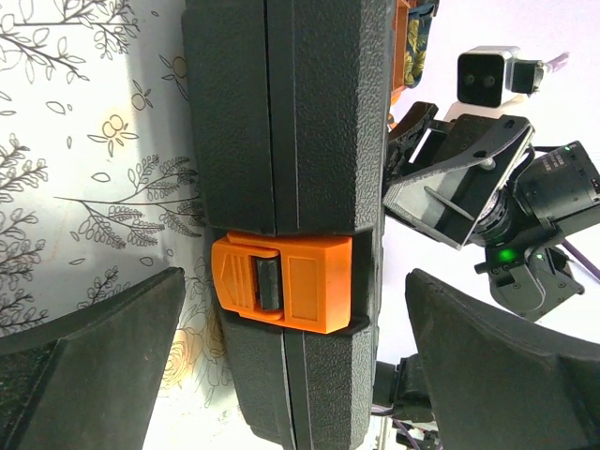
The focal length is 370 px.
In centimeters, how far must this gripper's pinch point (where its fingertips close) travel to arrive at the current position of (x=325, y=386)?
5.0

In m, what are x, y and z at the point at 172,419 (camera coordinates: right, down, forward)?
(-0.059, 0.086, 0.163)

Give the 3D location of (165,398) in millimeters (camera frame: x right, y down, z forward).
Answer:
(-60, 73, 157)

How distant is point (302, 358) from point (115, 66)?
12.6 centimetres

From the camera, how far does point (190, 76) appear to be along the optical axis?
122mm

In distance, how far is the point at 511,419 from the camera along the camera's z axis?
0.247ft

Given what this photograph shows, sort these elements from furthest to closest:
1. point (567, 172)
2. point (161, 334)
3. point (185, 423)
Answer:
point (567, 172)
point (185, 423)
point (161, 334)

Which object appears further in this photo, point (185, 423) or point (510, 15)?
point (510, 15)

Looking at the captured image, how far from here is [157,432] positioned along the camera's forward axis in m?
0.154

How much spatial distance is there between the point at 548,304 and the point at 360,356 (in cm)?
28.7

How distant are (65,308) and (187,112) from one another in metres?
0.086

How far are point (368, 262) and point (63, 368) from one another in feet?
0.318

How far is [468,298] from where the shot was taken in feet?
0.353

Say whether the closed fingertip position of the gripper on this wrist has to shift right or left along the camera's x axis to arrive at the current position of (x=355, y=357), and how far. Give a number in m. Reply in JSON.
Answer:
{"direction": "right", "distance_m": 0.025}

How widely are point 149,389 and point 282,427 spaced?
0.082 m

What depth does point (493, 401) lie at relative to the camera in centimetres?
8.2

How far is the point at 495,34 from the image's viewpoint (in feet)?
2.242

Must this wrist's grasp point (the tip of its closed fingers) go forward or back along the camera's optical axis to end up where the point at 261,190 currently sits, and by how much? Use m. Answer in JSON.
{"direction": "back", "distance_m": 0.024}

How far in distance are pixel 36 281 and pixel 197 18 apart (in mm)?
92

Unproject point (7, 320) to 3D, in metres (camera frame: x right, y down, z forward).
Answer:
(-0.077, 0.023, 0.093)

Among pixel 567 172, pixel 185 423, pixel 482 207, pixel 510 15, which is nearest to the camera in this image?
pixel 185 423

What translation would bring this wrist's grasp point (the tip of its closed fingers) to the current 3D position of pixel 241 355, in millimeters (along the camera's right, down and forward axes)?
(-24, 39, 17)

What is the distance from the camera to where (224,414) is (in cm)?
20.7

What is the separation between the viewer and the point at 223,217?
0.136m

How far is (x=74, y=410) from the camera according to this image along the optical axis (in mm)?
78

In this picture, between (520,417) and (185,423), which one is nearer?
(520,417)

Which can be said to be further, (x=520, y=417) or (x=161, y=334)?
(x=161, y=334)
